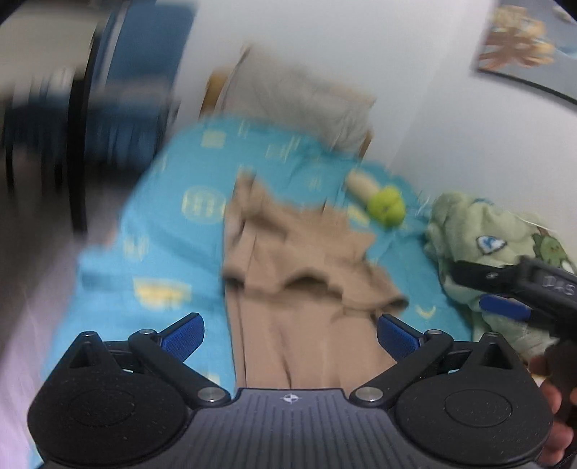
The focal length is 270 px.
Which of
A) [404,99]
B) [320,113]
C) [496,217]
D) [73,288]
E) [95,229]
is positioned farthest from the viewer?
[404,99]

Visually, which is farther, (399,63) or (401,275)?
(399,63)

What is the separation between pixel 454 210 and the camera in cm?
54.5

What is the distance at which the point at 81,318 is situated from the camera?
21.0 centimetres

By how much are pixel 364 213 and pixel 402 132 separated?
103.1 centimetres

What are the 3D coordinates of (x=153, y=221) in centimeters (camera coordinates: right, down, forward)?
(-19.7, -4.3, 35.1)

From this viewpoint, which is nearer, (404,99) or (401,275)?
(401,275)

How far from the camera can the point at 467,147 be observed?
990 millimetres

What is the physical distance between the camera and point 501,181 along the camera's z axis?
82.1 cm

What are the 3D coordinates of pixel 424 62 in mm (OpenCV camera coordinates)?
(769, -1084, 1119)

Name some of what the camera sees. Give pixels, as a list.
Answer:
- tan garment (299, 274)

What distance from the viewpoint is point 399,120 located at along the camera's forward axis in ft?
4.39

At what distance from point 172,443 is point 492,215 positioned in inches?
26.37

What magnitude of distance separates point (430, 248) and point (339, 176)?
0.37 meters

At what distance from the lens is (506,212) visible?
1.586 ft

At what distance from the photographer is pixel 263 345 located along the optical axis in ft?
0.79

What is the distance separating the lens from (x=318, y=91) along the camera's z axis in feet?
3.56

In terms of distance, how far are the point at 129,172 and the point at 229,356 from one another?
1.31 metres
